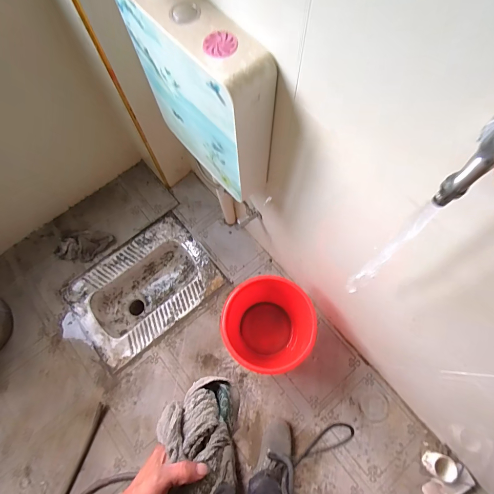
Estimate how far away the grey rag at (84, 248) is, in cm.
133.4
